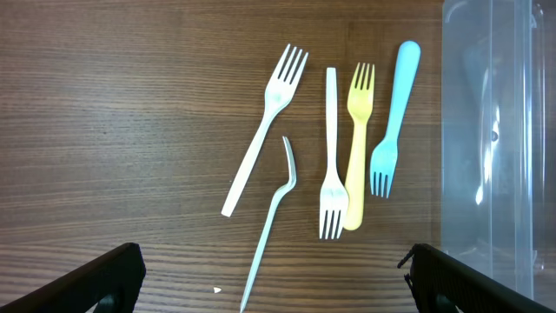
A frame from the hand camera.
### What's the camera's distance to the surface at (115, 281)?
~8.0 cm

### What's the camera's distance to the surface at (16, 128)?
~25.0 cm

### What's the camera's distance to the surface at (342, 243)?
~27.4 cm

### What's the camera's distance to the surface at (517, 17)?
~29.7 cm

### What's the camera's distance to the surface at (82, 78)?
~25.6 cm

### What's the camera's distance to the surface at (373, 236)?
~27.7 cm

